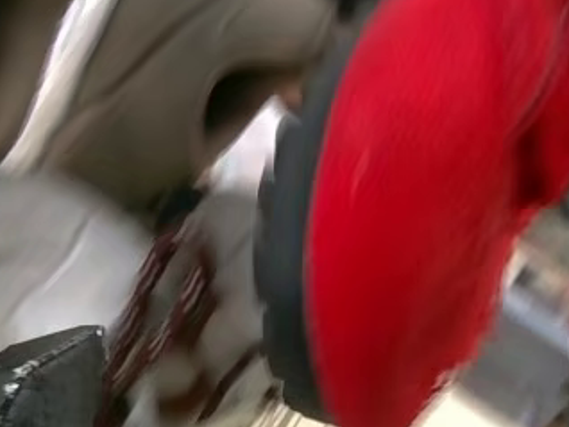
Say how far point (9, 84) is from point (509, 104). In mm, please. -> About 135 millimetres.
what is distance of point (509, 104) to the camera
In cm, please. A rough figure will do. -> Roughly 12 centimetres.
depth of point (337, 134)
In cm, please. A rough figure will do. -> Point (337, 134) sits about 11 centimetres away.
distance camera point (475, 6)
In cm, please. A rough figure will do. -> It's 12 centimetres away.
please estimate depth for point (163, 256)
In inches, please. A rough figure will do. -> Around 5 inches.
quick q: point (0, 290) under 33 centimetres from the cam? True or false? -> true
